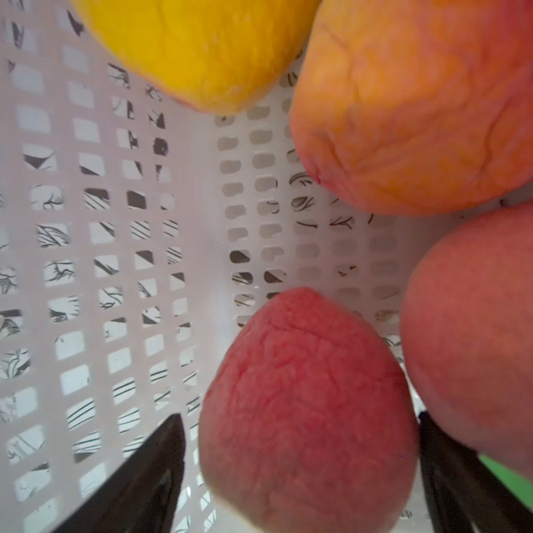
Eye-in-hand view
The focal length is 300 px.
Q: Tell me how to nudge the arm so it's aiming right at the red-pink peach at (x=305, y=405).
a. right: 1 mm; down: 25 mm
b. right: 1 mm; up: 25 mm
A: b
